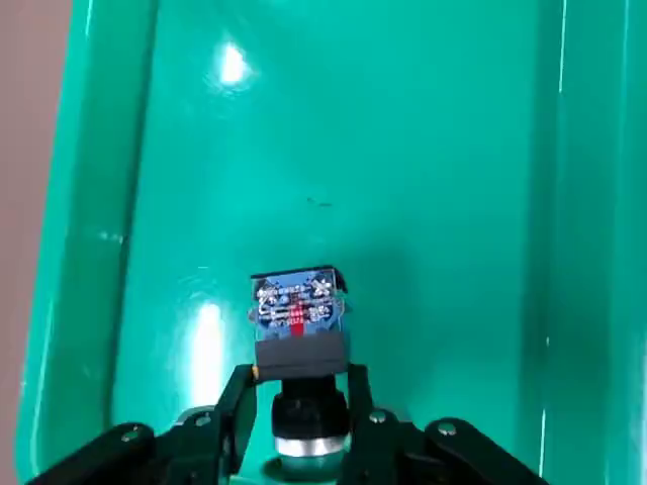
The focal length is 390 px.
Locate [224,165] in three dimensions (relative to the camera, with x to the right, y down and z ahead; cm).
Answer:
(-5.3, -4.2, 20.9)

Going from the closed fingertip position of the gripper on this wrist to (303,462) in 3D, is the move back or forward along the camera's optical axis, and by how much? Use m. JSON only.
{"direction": "back", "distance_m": 0.021}

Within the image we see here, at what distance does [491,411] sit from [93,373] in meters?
0.199

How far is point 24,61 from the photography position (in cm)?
24.3

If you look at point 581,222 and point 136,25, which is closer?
point 581,222

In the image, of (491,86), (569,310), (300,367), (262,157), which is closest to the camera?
(300,367)

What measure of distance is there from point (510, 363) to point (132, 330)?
0.191 meters

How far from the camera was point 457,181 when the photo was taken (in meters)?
0.183

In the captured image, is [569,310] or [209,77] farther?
[209,77]

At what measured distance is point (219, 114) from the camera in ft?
0.695

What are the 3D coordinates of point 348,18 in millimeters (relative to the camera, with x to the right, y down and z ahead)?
(12, -116, 200)

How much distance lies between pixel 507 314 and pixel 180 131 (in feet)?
0.628

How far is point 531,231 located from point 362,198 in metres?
0.078

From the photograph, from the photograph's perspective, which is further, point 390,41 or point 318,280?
point 390,41

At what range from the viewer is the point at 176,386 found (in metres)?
0.204

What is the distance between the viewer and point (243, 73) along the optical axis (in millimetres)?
211

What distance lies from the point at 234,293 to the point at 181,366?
48 mm

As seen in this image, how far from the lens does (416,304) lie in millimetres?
182

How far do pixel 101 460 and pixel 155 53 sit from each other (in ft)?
0.698

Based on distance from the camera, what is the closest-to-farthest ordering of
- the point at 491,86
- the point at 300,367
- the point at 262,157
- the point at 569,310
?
the point at 300,367
the point at 569,310
the point at 491,86
the point at 262,157

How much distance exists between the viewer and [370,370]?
184 millimetres

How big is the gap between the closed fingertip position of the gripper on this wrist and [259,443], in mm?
61

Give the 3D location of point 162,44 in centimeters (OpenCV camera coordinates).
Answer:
(-9.3, -11.4, 22.3)

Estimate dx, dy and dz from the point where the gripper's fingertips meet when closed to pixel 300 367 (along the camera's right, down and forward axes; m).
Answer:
(0.000, -0.012, -0.019)

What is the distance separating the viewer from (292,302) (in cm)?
14.3

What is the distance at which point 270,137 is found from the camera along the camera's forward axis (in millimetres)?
205

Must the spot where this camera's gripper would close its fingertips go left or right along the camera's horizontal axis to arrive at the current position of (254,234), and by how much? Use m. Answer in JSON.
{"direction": "left", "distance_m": 0.028}
